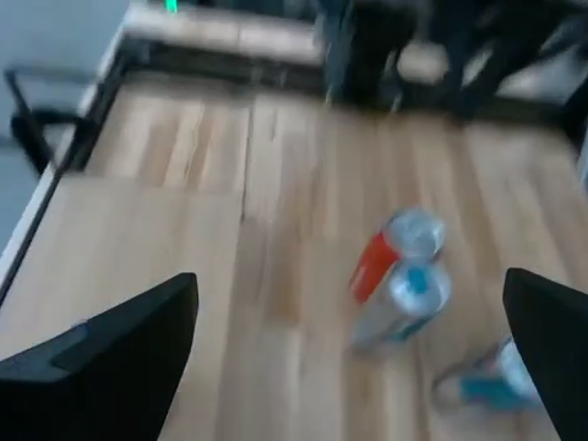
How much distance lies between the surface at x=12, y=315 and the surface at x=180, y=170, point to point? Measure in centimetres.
24.8 centimetres

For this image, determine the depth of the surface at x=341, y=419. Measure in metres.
0.376 metres

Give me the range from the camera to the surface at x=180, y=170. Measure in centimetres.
52.2 centimetres

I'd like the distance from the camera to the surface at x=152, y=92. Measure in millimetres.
599 millimetres

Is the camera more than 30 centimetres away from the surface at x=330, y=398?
Yes

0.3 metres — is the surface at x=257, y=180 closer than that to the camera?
No

